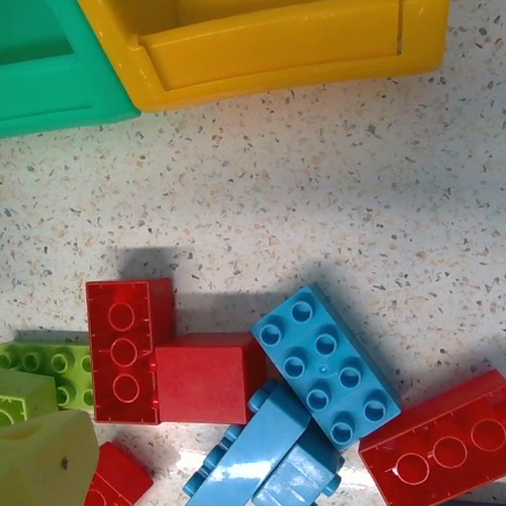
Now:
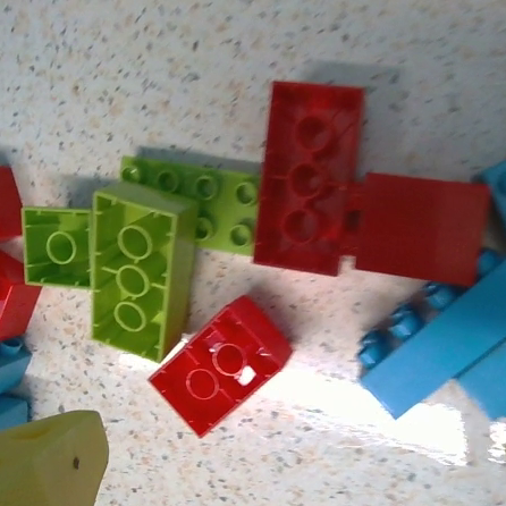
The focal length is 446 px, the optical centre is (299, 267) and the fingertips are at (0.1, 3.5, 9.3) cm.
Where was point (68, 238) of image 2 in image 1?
out of view
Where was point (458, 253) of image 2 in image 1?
[231, 399]
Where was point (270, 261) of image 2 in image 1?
[108, 419]
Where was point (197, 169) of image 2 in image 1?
[54, 348]
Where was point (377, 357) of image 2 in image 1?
[194, 489]
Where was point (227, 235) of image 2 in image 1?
[82, 397]
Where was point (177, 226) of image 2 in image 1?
[26, 406]
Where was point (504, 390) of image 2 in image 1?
[294, 502]
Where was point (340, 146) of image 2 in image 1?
[144, 323]
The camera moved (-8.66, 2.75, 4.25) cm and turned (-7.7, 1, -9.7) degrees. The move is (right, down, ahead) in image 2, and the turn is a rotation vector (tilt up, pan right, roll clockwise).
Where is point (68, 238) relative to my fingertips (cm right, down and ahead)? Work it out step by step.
Match in image 1: out of view, so can't triangulate
Depth ≈ 17.9 cm
Right of the camera = (x - centre x) · depth / focal length = (68 - 299) · 17.9 / 446 = -9.3 cm
Down from the camera = (y - centre y) · depth / focal length = (238 - 267) · 17.9 / 446 = -1.2 cm
Offset = (right, down, depth) - fingertips = (-9.3, -1.2, 17.9) - (0.1, 3.5, 9.3) = (-9.4, -4.7, 8.6) cm
Would the fingertips close on that exact spot? no
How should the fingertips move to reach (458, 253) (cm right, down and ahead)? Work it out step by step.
Match in image 1: (231, 399)
Lens distortion: small
With the camera's turn undone = (231, 399) rotated by (7.7, -1, 9.7) degrees = (209, 323)
Parallax in x = 209 - 458 = -249 px
Pixels from centre = 209 - 299 = -90 px
Depth = (focal length · move right - pixels from centre · move ahead) / parallax = (446 · (-8.66) - (-90) · 4.25) / (-249) = (-3862.36 - (-382.5)) / (-249) = -3479.86 / (-249) = 14.0 cm
Right of the camera = (x - centre x) · depth / focal length = (458 - 299) · 14.0 / 446 = 5.0 cm
Down from the camera = (y - centre y) · depth / focal length = (253 - 267) · 14.0 / 446 = -0.4 cm
Offset = (right, down, depth) - fingertips = (5.0, -0.4, 14.0) - (0.1, 3.5, 9.3) = (4.9, -3.9, 4.7) cm
Would the fingertips close on that exact spot? no
